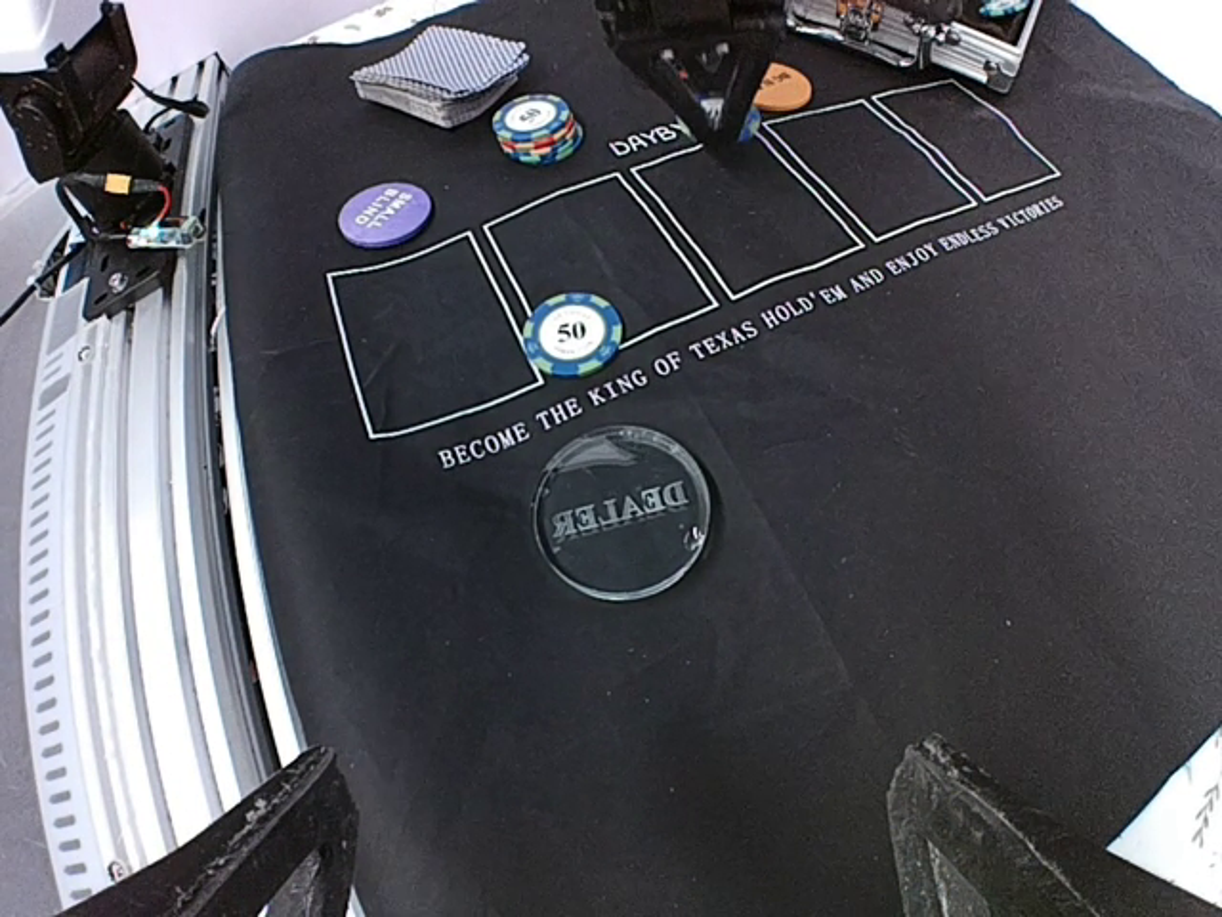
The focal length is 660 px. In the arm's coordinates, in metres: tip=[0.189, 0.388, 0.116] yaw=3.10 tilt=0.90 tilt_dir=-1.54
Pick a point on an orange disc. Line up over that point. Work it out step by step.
Orange disc: at (787, 90)
Spot straight below the gripper: (654, 775)
Gap right in the image ≈ 0.092 m
Gap up in the image ≈ 0.325 m
Image right, in the arm's axes = (cos(yaw), sin(yaw)) = (cos(3.10), sin(3.10)) = (-0.999, 0.042)
Image up, in the arm's axes = (-sin(yaw), cos(yaw)) = (-0.042, -0.999)
Move = gap right · image right + gap up · image up = 0.092 · (-0.999, 0.042) + 0.325 · (-0.042, -0.999) = (-0.106, -0.321) m
Target = tip + move = (0.189, 0.388) + (-0.106, -0.321) = (0.083, 0.067) m
Length of the move = √((-0.106)² + (-0.321)²) = 0.338 m
Lined up before moving (within 0.02 m)? 0.338 ≥ 0.02, so no
